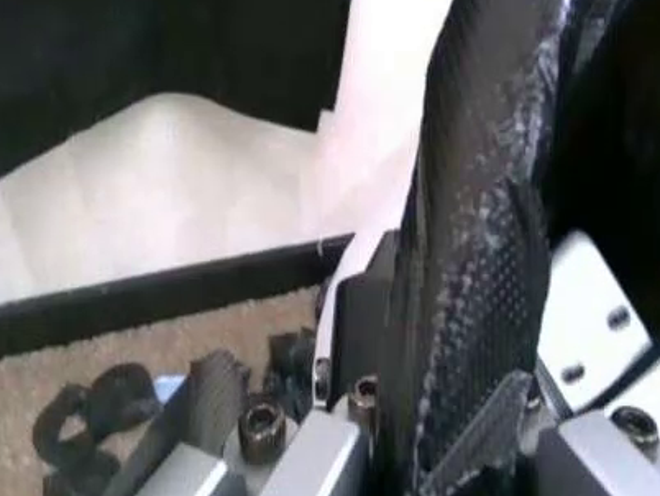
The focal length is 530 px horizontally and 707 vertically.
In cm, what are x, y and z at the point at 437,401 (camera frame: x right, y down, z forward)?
(1.6, 1.7, 7.7)

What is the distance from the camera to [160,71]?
44.2 centimetres

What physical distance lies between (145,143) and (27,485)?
0.251m

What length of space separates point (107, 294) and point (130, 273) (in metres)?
0.028

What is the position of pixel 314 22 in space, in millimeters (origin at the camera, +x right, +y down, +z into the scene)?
(-11, -134, 426)

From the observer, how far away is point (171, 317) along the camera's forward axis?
606 millimetres

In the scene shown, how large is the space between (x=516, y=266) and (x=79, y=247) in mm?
516

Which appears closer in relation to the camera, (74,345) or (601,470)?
(601,470)

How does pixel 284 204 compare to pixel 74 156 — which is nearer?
pixel 74 156

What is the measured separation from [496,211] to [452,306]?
12 millimetres

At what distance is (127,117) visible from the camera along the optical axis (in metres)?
0.465

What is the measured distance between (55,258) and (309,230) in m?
0.258

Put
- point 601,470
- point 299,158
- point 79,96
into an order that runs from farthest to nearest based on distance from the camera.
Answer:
point 299,158 > point 79,96 > point 601,470

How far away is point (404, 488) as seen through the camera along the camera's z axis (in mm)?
81

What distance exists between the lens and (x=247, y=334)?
2.022 ft

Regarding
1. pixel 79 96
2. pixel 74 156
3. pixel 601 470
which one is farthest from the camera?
pixel 74 156

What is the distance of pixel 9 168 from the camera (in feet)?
1.220

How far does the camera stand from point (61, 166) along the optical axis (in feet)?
1.537

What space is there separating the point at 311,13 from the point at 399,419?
14.69 inches

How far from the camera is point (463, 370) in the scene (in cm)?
7.7

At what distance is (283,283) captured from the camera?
648 mm

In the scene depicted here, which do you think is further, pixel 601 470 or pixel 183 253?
pixel 183 253

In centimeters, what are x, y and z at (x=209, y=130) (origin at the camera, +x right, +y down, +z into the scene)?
(-11.0, -8.1, 50.3)
